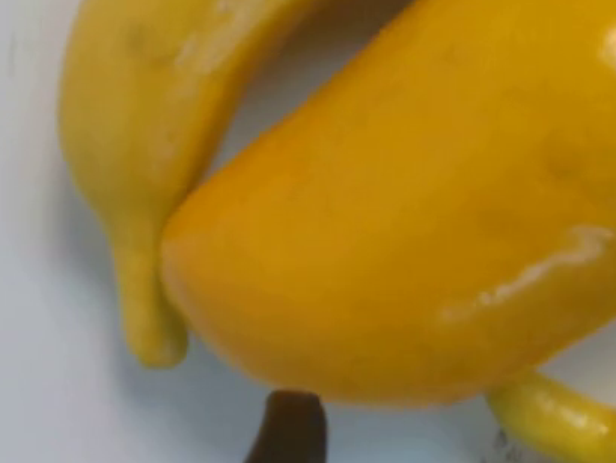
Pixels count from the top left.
distance camera the point at [154, 45]
16.1 centimeters
What's the spatial distance between the mango near [455, 181] and the point at [314, 337]?
3.4 centimeters
What's the range from the camera to the mango near [455, 181]?
13.4 centimeters
Which is the more distant of the point at [213, 24] and the point at [532, 118]?
The point at [213, 24]
Are the camera and the point at [597, 264] separated by more than 9 centimeters? (Y/N)
Y
